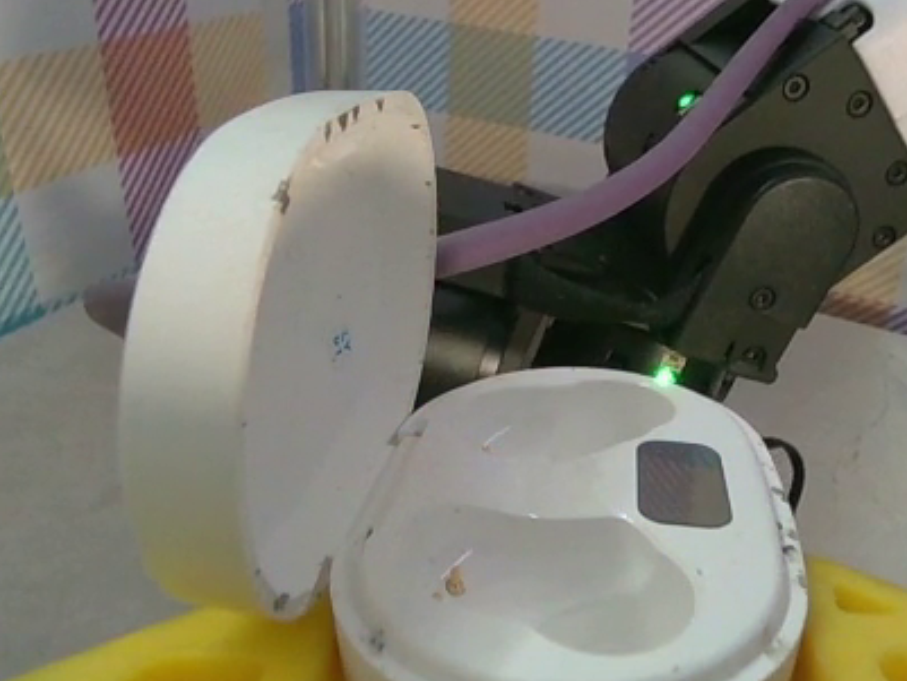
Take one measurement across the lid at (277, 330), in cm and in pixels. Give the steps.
Real size ≈ 3.9 cm
Edges: (230, 606), (318, 93)
Size in pixels = √((318 − 230)² + (606 − 93)²) = 520 px
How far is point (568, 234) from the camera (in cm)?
20.4
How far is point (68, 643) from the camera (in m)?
0.371
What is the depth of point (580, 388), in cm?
9.6
